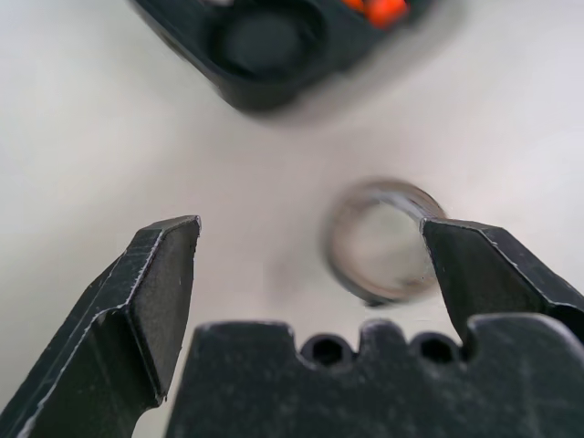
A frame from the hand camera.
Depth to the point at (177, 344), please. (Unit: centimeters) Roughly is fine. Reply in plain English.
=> The distance from the camera to the point at (177, 344) is 8 centimeters.
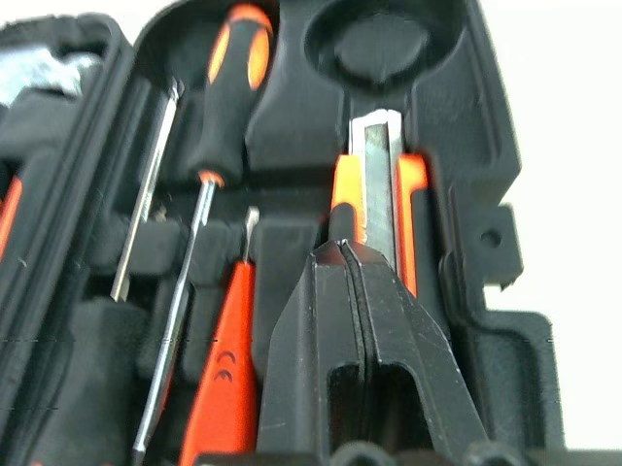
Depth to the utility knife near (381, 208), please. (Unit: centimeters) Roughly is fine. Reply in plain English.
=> The distance from the camera to the utility knife near (381, 208) is 12 centimeters.
